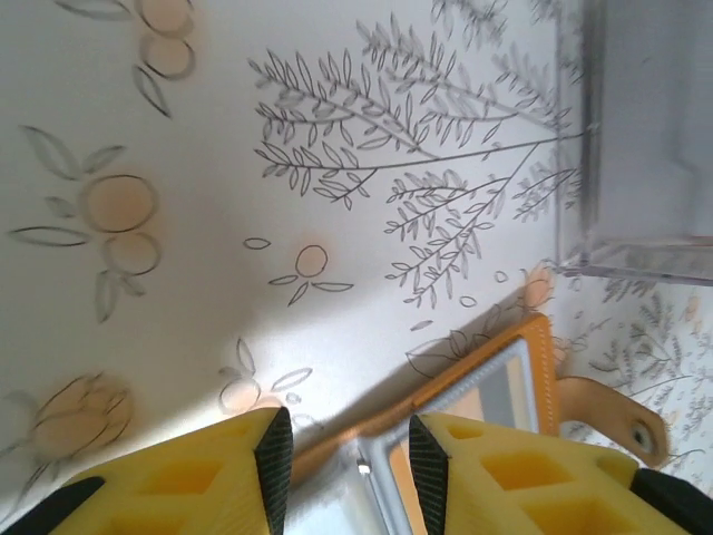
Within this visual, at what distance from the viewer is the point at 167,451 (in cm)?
7.0

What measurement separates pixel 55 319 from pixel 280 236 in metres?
0.047

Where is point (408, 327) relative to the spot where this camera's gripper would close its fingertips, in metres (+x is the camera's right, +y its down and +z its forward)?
(0.012, -0.017, 0.034)

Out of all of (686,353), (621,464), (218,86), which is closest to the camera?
(621,464)

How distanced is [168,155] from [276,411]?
55 millimetres

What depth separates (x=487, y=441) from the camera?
0.072 metres

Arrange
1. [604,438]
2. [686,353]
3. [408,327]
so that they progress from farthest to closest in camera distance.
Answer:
1. [686,353]
2. [604,438]
3. [408,327]

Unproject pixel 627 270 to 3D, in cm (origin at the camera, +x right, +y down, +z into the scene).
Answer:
(9.7, 0.1, 15.6)

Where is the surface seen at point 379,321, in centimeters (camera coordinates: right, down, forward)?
(0.5, 1.5, 12.2)

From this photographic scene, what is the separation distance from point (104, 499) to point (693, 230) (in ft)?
0.560

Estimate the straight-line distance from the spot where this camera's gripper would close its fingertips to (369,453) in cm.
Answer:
3.4

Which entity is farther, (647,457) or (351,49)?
(647,457)

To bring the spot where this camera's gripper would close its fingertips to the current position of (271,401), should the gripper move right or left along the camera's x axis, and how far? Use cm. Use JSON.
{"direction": "left", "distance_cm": 2.4}

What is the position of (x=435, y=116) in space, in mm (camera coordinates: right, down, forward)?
(20, -41, 116)

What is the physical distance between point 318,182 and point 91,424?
0.233ft

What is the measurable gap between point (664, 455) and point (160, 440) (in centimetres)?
15.2

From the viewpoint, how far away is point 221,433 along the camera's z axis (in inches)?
3.02

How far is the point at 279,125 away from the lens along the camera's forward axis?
0.095 m

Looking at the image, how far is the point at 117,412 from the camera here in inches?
3.58

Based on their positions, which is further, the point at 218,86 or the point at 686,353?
the point at 686,353

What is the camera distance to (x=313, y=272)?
108 mm

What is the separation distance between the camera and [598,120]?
14.5 centimetres

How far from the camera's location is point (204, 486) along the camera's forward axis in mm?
70

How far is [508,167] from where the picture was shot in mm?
135

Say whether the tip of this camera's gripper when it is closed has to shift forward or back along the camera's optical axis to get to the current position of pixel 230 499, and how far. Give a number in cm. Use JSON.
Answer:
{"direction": "back", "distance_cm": 3.7}

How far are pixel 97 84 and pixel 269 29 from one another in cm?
3.5
